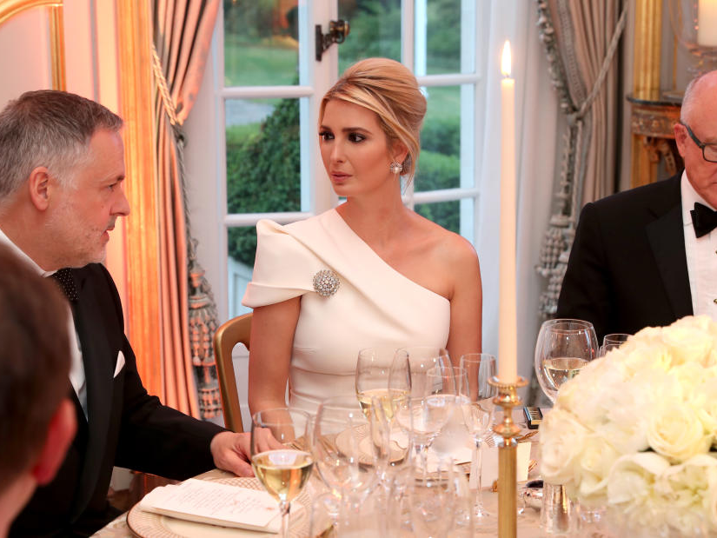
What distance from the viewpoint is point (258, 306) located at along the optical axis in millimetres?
2617

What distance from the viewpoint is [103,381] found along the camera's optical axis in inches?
81.6

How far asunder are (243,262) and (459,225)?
1140mm

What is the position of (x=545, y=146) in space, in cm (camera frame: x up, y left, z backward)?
(57, -88, -450)

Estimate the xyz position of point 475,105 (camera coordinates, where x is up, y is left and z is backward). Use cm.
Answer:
(78, -56, -459)

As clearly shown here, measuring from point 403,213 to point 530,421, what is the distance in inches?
36.7

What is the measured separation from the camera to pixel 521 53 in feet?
14.3

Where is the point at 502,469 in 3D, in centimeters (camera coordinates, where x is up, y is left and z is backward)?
(-25, -18, -118)

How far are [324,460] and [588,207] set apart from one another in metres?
1.74

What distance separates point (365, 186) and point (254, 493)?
3.87 ft

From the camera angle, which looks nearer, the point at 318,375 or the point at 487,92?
the point at 318,375

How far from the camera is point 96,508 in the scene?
2.09 metres

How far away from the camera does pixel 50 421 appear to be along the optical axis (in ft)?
2.61

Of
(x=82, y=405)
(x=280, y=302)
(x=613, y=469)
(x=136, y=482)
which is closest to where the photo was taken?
(x=613, y=469)

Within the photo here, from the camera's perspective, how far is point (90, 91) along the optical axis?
3387 millimetres

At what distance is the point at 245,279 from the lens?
4.21 meters

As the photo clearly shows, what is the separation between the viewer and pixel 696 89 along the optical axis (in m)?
2.72

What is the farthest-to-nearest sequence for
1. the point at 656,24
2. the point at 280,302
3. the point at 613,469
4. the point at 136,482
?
the point at 656,24
the point at 136,482
the point at 280,302
the point at 613,469

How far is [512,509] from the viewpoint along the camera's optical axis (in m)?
1.17

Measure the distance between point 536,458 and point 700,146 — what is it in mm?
1242

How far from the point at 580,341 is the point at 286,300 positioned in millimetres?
1098

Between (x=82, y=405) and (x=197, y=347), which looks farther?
(x=197, y=347)

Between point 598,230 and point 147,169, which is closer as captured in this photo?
point 598,230
